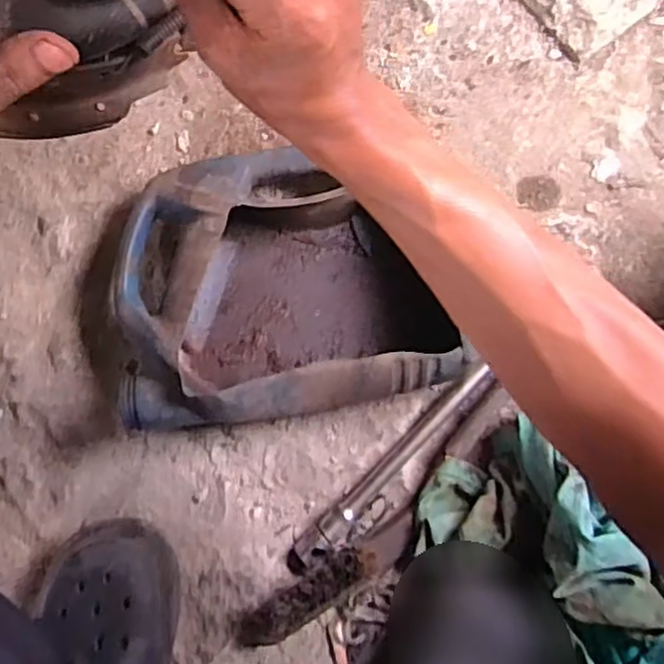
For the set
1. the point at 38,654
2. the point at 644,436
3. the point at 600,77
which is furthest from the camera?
the point at 600,77

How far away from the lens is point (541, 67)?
69.5 cm

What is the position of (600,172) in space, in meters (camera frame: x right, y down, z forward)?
(0.279, -0.168, 0.691)

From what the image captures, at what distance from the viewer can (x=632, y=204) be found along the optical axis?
0.69 meters

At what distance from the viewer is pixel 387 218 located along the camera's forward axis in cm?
32.1

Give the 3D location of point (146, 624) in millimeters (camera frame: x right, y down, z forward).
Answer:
(-145, 217, 601)

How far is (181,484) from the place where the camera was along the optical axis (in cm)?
67.3

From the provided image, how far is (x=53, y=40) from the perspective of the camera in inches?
9.47

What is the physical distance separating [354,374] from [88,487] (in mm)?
273

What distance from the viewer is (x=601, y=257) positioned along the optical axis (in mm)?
682

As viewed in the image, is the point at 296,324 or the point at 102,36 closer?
the point at 102,36

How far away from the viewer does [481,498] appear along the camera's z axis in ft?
2.08

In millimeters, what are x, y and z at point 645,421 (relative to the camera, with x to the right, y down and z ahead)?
(131, 33, 301)

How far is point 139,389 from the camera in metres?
0.61

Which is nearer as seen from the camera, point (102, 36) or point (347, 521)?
point (102, 36)

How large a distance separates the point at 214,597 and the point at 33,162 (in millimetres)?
444

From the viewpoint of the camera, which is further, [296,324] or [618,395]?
[296,324]

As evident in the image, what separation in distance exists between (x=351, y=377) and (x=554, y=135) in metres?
0.34

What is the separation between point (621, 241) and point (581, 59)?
200 mm

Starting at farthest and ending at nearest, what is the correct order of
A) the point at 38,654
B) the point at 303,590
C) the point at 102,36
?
the point at 303,590, the point at 38,654, the point at 102,36

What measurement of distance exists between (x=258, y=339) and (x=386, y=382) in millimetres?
137

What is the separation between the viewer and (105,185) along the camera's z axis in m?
0.68

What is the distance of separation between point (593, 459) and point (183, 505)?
43.7 cm
